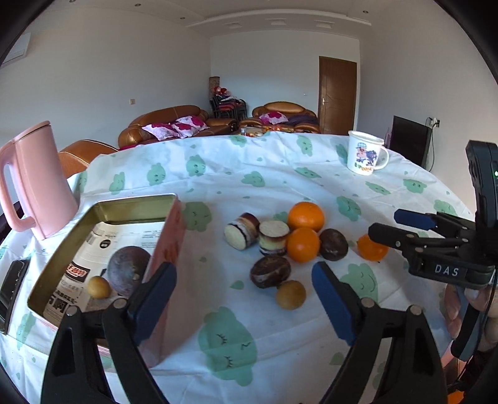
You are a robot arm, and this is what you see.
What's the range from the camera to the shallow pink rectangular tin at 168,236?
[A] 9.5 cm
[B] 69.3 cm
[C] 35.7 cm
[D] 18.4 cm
[D]

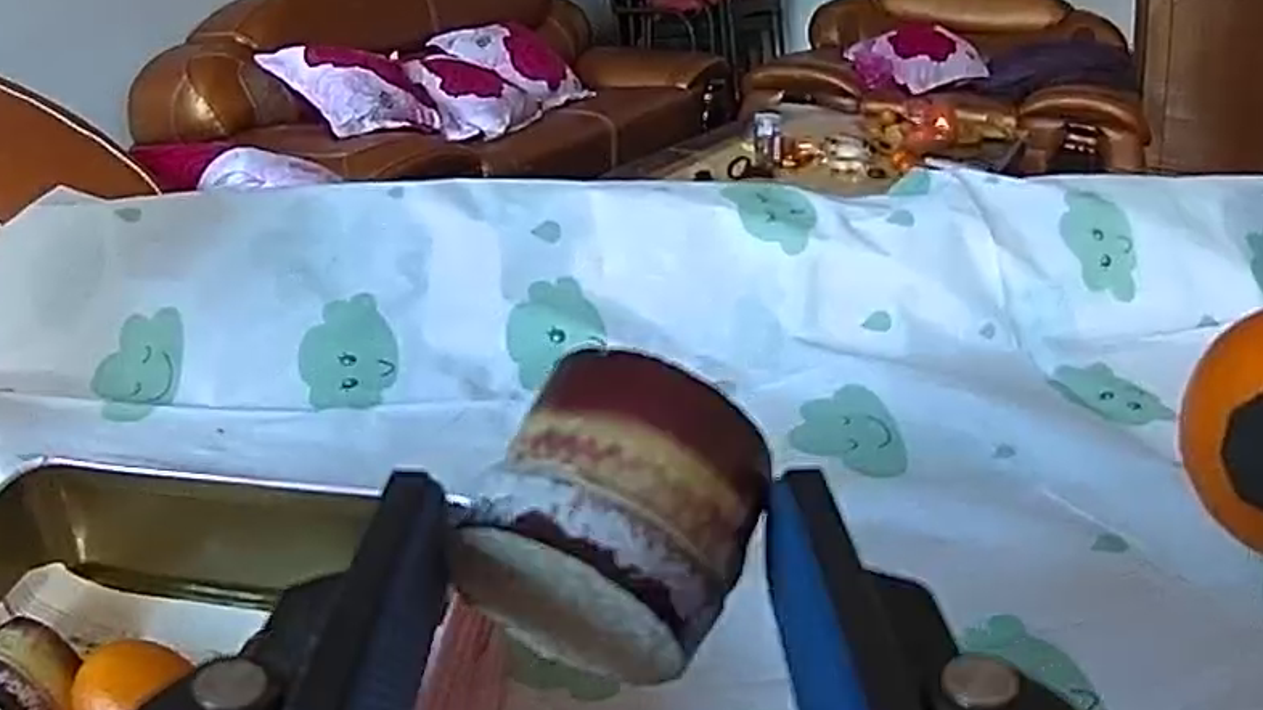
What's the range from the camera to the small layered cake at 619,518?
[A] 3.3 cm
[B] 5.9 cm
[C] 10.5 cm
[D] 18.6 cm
[C]

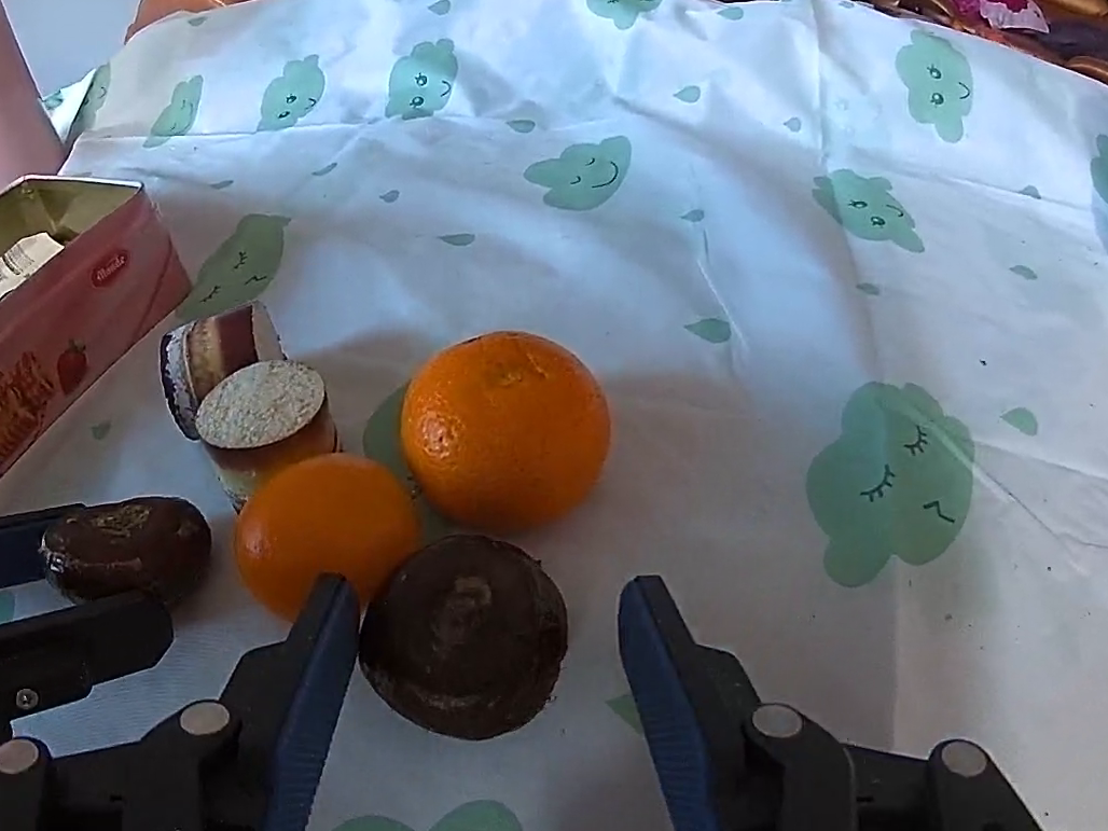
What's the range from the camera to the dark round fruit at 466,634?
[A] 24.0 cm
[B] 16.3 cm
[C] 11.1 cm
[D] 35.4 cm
[C]

